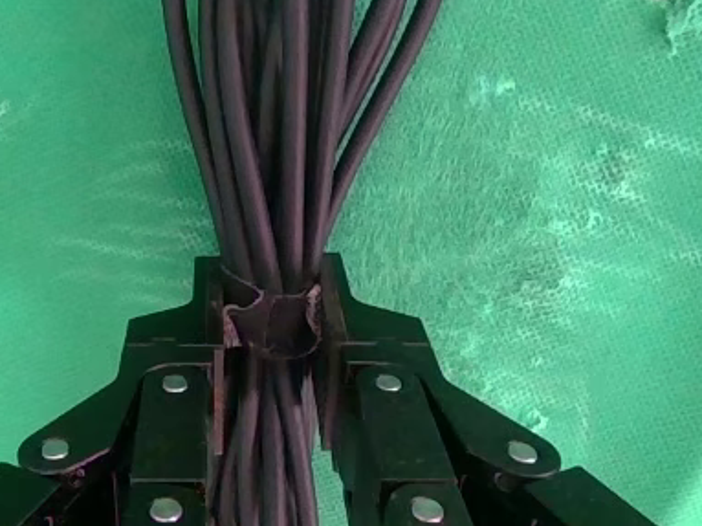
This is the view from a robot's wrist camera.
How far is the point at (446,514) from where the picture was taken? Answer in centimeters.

The point at (446,514) sits about 9.5 cm away.

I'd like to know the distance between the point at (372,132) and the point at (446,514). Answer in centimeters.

Best guess: 7.7 cm.

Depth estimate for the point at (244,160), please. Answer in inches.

Around 5.5 in.

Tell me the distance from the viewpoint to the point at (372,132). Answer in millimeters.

That's 151 mm.

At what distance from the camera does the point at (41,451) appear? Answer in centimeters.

Around 10.3 cm.

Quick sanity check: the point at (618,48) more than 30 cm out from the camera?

no

